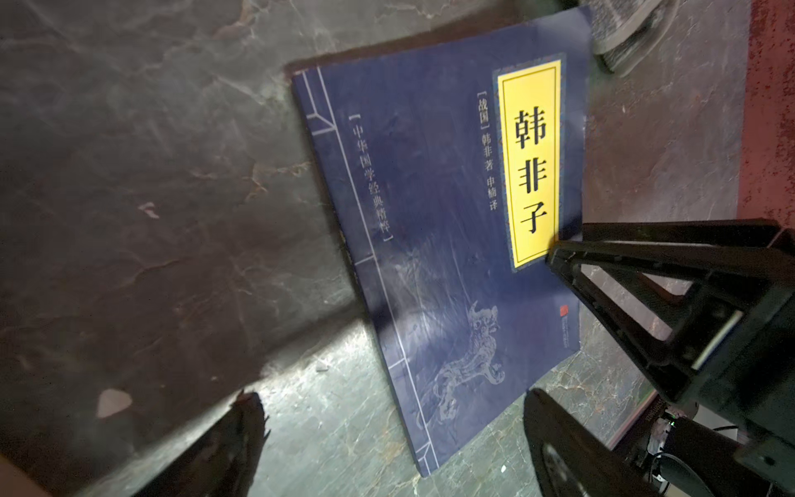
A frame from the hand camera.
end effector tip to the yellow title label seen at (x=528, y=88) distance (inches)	6
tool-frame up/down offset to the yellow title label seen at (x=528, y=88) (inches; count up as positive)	4
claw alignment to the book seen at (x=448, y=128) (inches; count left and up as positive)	-1, 3
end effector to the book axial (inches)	3
